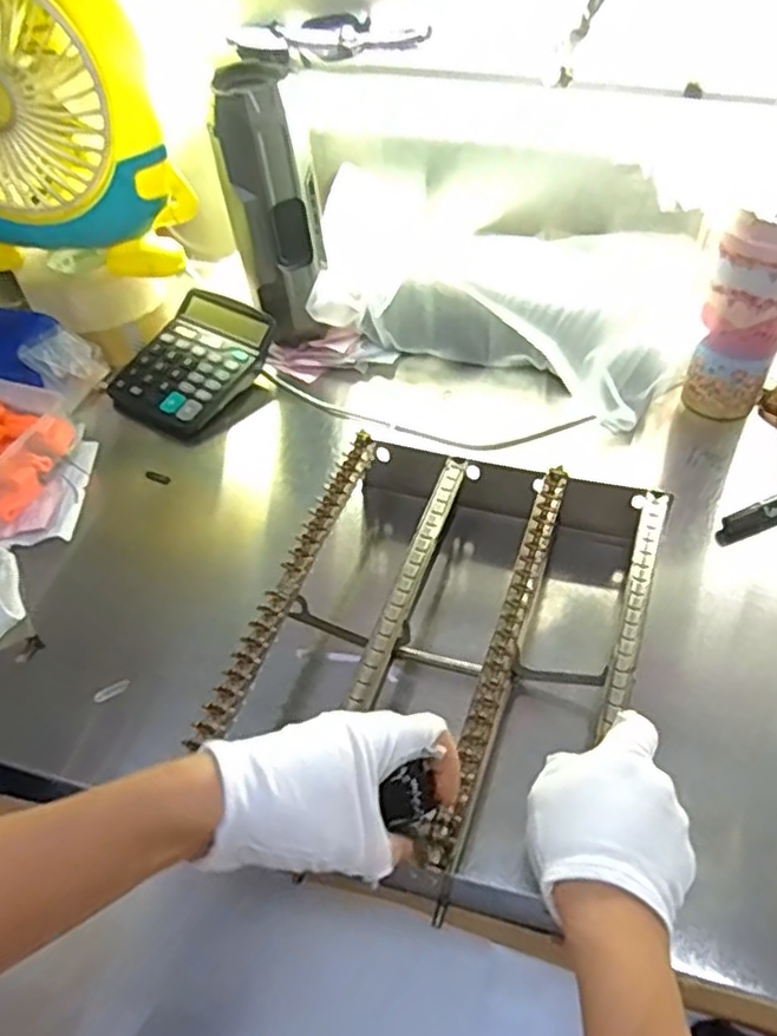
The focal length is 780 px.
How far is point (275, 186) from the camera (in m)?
0.673
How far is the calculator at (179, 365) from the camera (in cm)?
74.7
